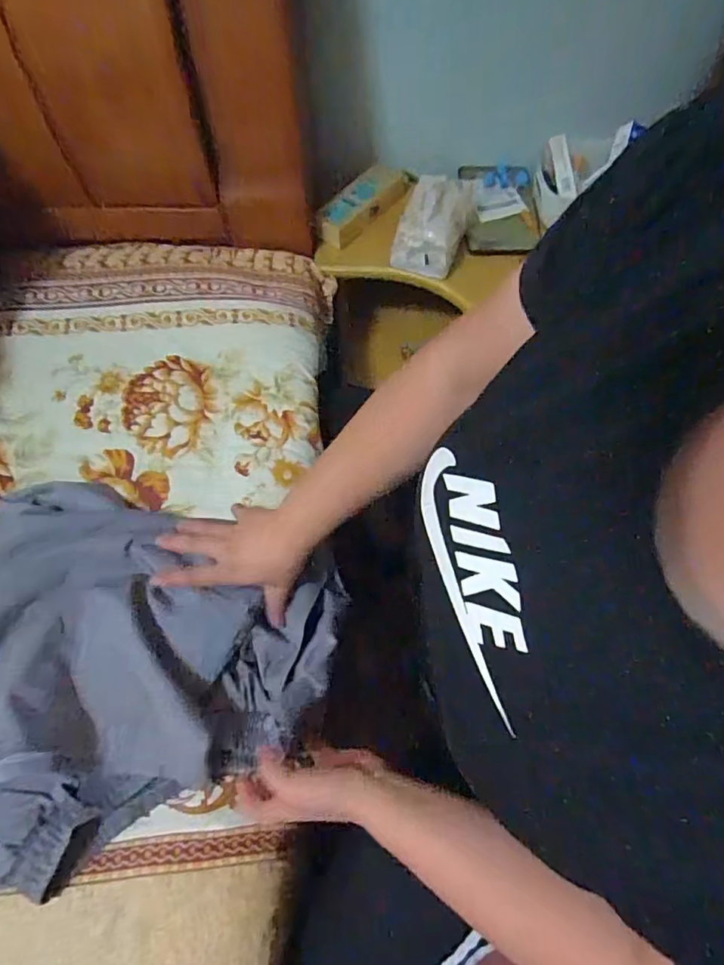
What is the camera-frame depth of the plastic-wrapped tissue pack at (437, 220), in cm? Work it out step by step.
Edge pixels: (452, 178), (414, 274)
True size across the view: about 15.1 cm
Apparent size = sqrt((452 - 414)^2 + (274 - 178)^2) = 103 px
Focal length: about 550 px
Distance from the camera = focal length * true size / apparent size = 550 * 15.1 / 103 = 80.6 cm
